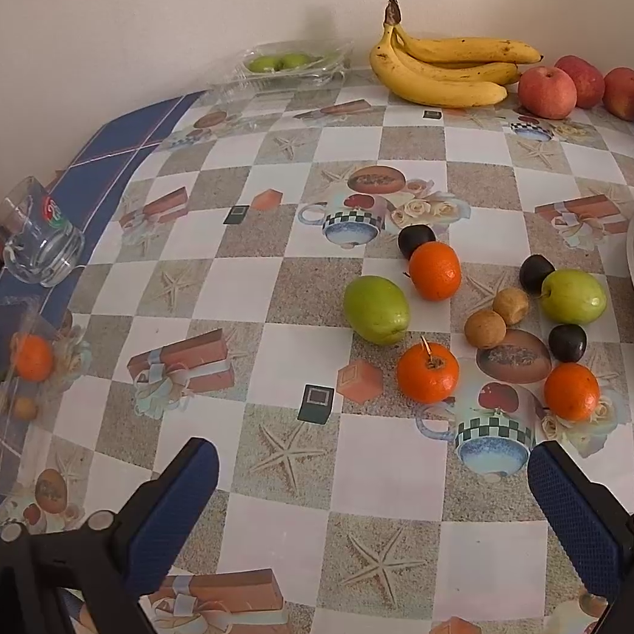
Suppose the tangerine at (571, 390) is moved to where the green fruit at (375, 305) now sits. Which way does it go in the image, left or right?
left
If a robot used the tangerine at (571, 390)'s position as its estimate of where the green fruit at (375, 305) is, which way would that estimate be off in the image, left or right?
right
